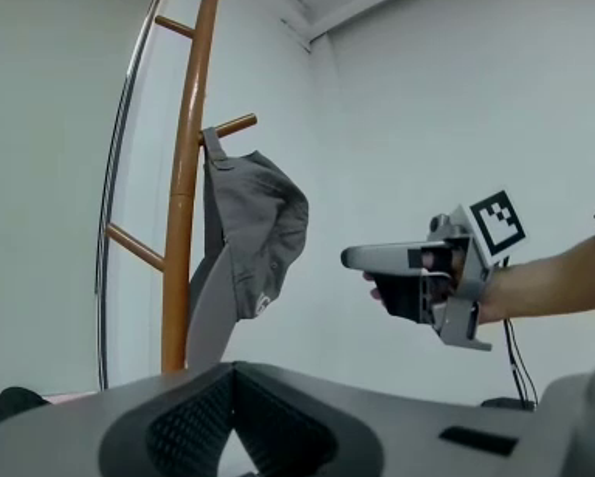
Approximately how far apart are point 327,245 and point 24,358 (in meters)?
1.253

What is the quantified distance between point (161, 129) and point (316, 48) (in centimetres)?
119.0

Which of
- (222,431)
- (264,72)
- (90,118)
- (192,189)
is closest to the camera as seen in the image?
(222,431)

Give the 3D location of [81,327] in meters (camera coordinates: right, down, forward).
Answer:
(-0.629, 0.270, 0.472)

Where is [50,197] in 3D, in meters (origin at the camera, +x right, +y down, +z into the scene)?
(-0.693, -0.137, 0.429)

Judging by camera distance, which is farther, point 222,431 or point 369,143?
point 369,143

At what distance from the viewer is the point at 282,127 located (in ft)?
3.358

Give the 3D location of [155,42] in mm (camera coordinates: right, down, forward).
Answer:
(-448, -724, 597)

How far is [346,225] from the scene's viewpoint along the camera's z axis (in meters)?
1.108

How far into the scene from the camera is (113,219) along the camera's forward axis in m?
0.536

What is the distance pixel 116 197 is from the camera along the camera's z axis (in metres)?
0.539

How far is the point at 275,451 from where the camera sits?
0.240 feet

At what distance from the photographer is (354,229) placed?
109.2 cm

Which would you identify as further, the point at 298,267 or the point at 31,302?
the point at 298,267

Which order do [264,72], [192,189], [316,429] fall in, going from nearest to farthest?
[316,429] < [192,189] < [264,72]

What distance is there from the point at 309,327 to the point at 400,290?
33.04 inches

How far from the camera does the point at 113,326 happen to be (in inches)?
18.72

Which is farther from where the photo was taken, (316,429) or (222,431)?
(222,431)

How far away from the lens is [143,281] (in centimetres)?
53.3

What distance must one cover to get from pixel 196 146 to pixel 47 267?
0.633 m

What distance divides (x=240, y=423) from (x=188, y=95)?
0.332 metres

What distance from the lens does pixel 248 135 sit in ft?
2.870

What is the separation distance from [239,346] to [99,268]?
0.557 m
